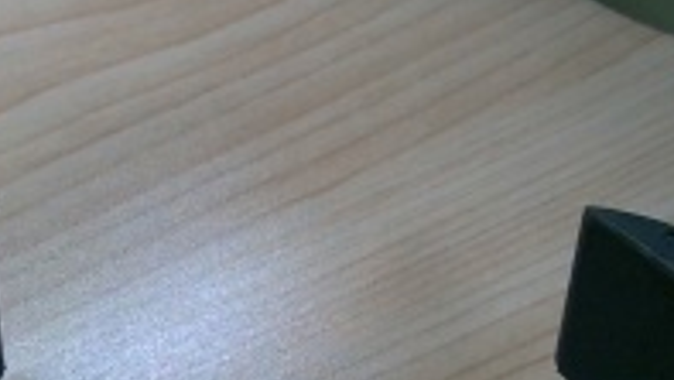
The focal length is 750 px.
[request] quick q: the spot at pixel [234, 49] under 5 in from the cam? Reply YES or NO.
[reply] NO.
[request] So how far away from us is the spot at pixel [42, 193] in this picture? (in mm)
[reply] Somewhere near 131 mm.
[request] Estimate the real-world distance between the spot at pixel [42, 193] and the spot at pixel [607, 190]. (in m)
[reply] They're about 0.117 m apart.
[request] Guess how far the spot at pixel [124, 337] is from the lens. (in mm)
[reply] The depth is 120 mm.
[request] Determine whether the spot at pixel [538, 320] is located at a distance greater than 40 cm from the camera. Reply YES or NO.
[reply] NO.
